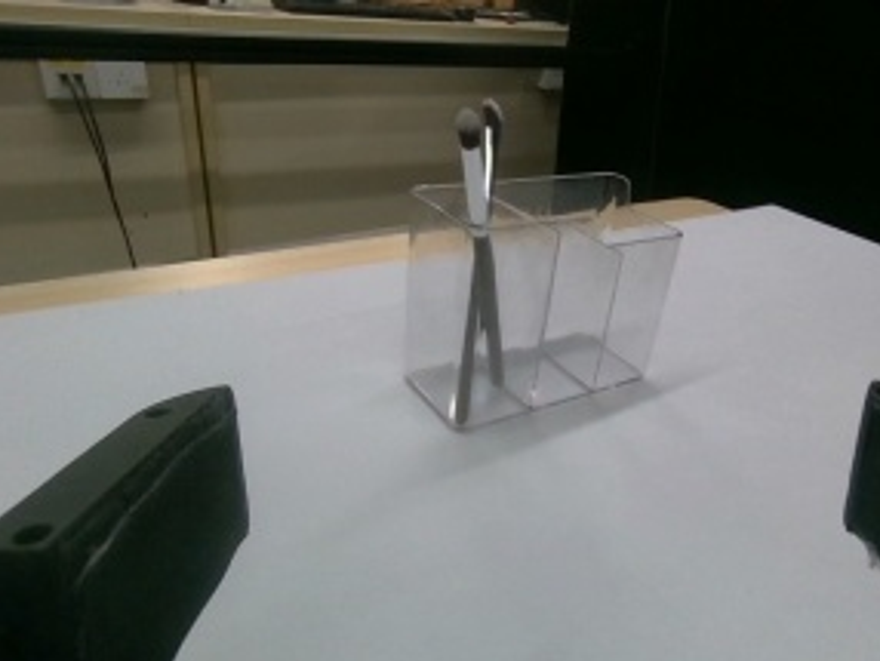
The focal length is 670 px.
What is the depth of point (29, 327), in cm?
35.7
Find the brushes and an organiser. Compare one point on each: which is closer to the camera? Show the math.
Brushes: at (484, 259), depth ≈ 27.1 cm
Organiser: at (552, 308), depth ≈ 30.6 cm
Depths: 27.1 < 30.6
Answer: brushes
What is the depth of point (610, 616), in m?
0.233
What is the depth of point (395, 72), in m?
1.559
